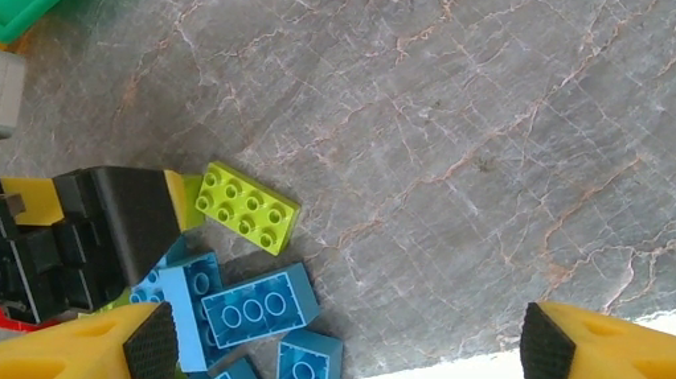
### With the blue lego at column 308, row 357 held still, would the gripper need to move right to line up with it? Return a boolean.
false

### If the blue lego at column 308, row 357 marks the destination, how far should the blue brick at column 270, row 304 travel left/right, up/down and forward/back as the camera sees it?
right: 22 mm; down: 29 mm; back: 4 mm

